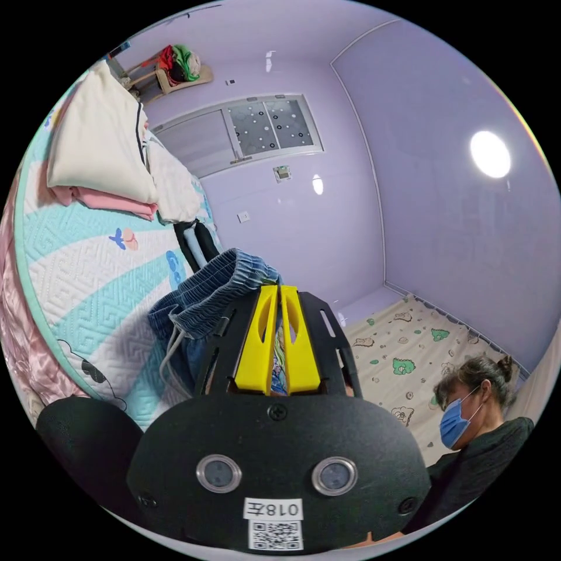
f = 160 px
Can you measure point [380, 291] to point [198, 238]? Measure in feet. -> approx 9.9 ft
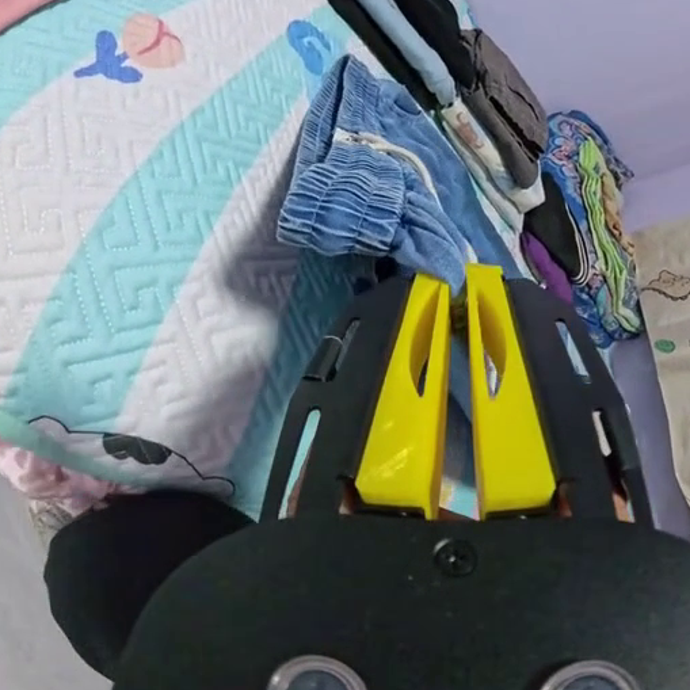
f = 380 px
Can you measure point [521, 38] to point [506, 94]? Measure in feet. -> approx 3.7 ft
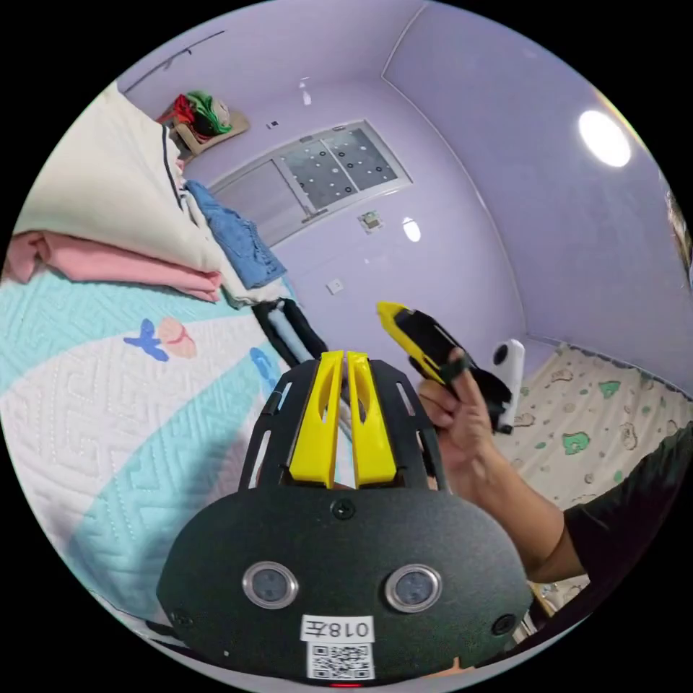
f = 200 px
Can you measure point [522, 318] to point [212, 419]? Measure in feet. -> approx 10.9 ft
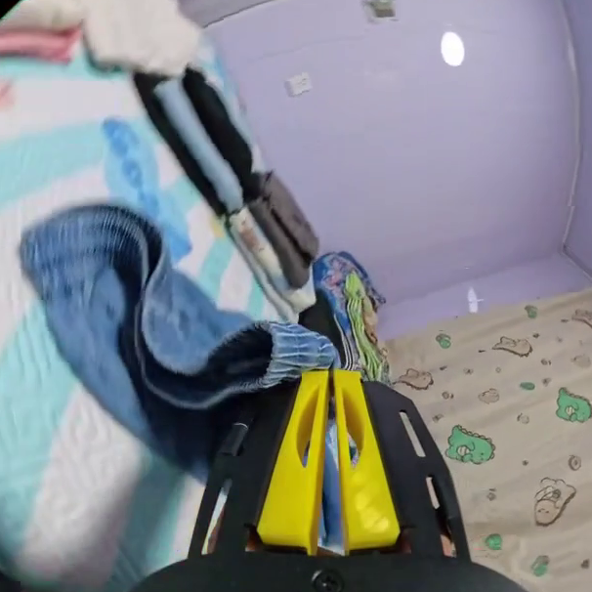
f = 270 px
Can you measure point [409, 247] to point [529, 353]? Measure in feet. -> approx 3.9 ft
